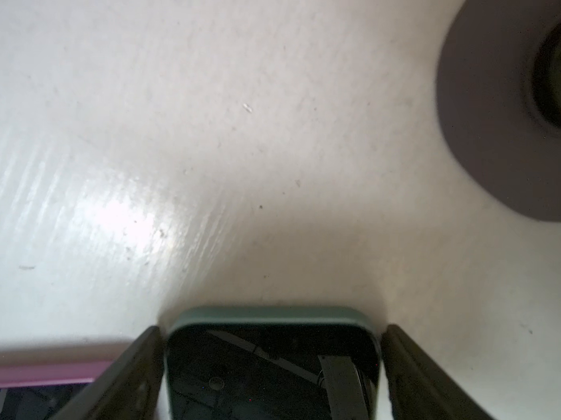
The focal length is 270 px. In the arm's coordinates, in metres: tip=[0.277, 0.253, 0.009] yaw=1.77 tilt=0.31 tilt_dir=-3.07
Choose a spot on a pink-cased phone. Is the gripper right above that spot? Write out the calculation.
Pink-cased phone: at (18, 390)
Where the gripper would land: (270, 343)
Offset right in the picture ≈ -0.084 m
Offset up in the picture ≈ -0.011 m
Picture right, in the arm's axes = (cos(yaw), sin(yaw)) = (cos(1.77), sin(1.77)) = (-0.198, 0.980)
Picture up, in the arm's axes = (-sin(yaw), cos(yaw)) = (-0.980, -0.198)
Move = offset right × picture right + offset up × picture up = -0.084 × (-0.198, 0.980) + (-0.011) × (-0.980, -0.198) = (0.027, -0.080) m
Goal = tip + move = (0.277, 0.253) + (0.027, -0.080) = (0.304, 0.173) m
Length of the move = √(0.027² + (-0.080)²) = 0.084 m
Lined up (within 0.02 m)? 0.084 ≥ 0.02, so no
